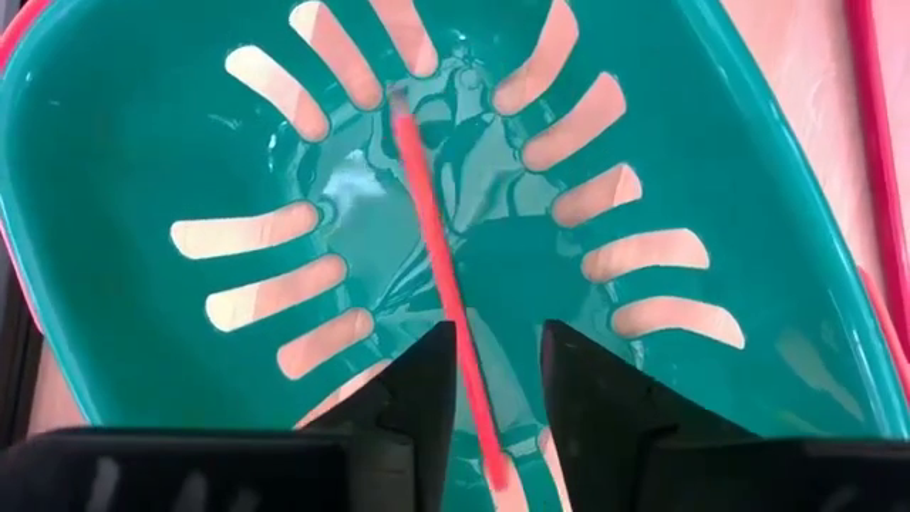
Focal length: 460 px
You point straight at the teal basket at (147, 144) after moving 4 inches to the left and 2 inches up.
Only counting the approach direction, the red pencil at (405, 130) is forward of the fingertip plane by 4 inches.
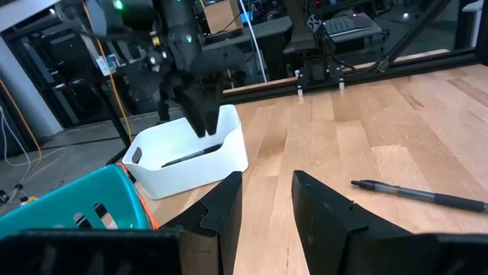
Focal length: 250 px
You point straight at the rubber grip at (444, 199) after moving 8 inches to the right and 4 inches down.
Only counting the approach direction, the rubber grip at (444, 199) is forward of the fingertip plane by 5 inches.
